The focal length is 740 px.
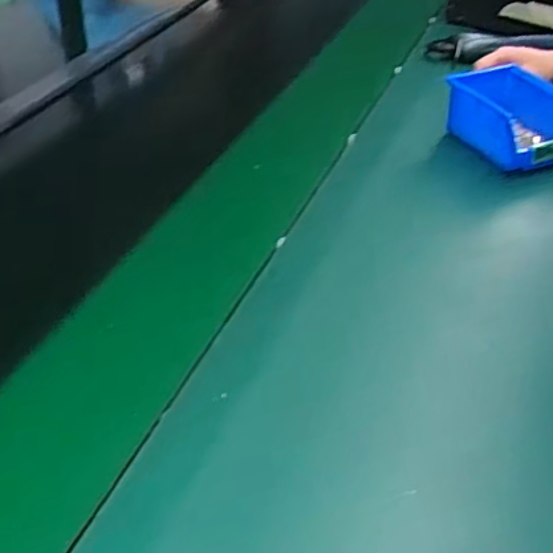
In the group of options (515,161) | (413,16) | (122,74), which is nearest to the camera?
(515,161)

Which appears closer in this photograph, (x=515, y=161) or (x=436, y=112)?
(x=515, y=161)

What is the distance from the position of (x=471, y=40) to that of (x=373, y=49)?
0.530ft

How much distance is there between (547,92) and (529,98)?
0.020 meters

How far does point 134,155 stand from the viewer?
2.210 metres

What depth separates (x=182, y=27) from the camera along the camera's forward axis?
80.58 inches

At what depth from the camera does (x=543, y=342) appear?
2.777 feet

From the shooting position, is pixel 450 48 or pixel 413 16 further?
pixel 413 16

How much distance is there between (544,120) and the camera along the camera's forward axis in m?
0.815

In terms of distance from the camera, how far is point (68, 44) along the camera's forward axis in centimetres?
168.1

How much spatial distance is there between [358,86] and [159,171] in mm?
1291

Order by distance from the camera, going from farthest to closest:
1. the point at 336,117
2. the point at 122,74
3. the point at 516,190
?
1. the point at 122,74
2. the point at 336,117
3. the point at 516,190

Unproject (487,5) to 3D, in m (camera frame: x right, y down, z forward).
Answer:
(0.324, -0.416, 1.130)

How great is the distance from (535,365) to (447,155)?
271 mm

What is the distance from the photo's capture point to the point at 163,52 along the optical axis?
82.21 inches

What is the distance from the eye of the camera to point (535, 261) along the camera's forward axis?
846mm

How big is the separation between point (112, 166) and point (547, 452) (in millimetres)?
1684

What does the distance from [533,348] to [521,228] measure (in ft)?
0.461

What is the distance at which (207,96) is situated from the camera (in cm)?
207.8

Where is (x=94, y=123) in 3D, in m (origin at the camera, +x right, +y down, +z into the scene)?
(-0.532, -0.447, 2.174)

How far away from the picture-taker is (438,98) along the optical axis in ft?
2.884

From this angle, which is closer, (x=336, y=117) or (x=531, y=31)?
(x=336, y=117)

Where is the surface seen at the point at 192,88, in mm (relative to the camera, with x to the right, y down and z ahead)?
(-236, -531, 2089)
